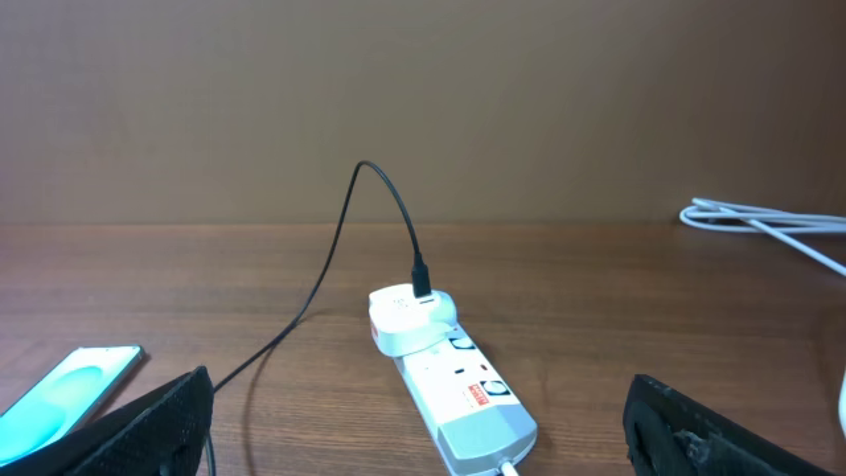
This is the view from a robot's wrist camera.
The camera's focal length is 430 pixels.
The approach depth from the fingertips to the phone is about 17.6cm.
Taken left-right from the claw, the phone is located 28.3cm to the left.
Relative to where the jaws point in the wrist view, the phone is 18.6cm down.
